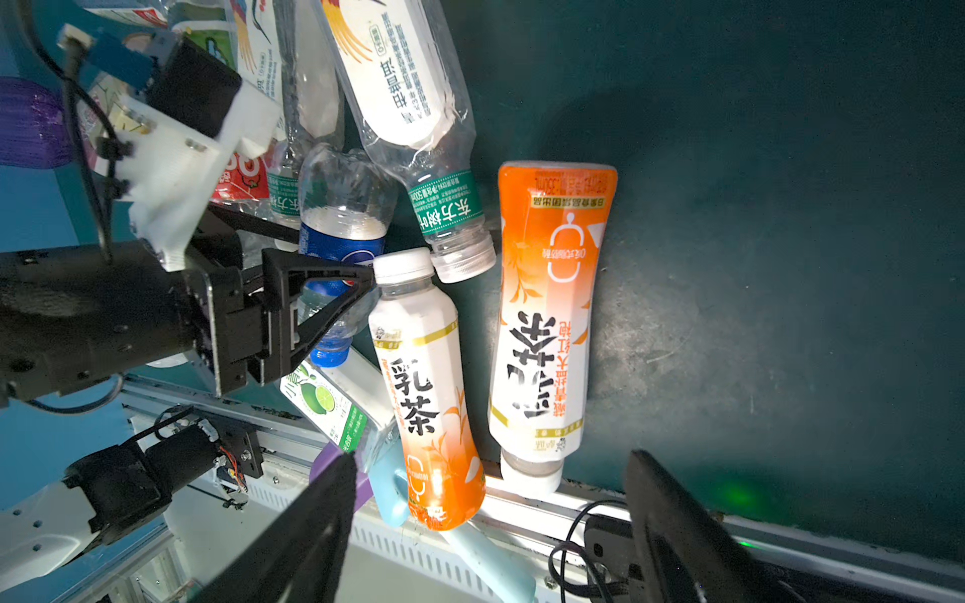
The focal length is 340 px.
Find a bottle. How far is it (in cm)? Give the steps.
Pixel: (413, 319)
Endpoints: (398, 252), (458, 525)
Apparent size = √((458 − 398)² + (525 − 252)²) = 280 px
True size ≈ 18.7 cm
Distance = focal length × true size / apparent size = 340 × 18.7 / 280 = 22.7 cm
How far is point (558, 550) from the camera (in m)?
0.27
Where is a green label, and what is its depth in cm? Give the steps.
Pixel: (444, 197)
Endpoints: (415, 212), (476, 192)
Apparent size = √((476 − 415)² + (212 − 192)²) = 64 px
True size ≈ 3.8 cm
Distance = focal length × true size / apparent size = 340 × 3.8 / 64 = 20.2 cm
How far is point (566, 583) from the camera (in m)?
0.26
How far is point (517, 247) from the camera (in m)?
0.17
